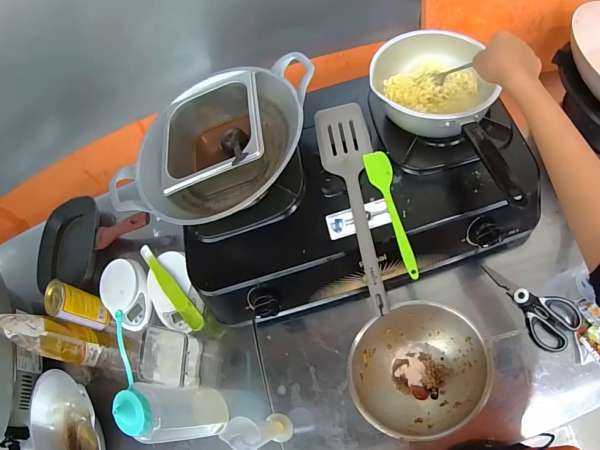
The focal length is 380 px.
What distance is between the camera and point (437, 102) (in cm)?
53.2

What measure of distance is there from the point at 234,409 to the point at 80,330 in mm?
362

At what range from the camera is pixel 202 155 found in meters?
0.605

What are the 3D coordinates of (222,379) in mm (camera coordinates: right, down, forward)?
(-152, 270, 631)

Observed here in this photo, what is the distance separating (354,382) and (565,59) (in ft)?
2.099

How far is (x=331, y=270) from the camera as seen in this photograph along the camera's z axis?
0.561 m

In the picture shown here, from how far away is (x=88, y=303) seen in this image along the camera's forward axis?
2.176ft

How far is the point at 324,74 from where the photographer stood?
2.755 ft

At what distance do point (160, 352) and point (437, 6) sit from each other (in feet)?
2.611

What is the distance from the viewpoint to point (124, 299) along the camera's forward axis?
0.686 meters

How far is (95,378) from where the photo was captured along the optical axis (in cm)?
65.6

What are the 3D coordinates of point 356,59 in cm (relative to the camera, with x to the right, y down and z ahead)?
(11.3, -37.9, 80.5)

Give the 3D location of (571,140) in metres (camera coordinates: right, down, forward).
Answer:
(0.249, -0.080, 0.280)

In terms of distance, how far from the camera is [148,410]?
0.402 metres

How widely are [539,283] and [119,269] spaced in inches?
30.87

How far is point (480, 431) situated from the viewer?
0.469 metres
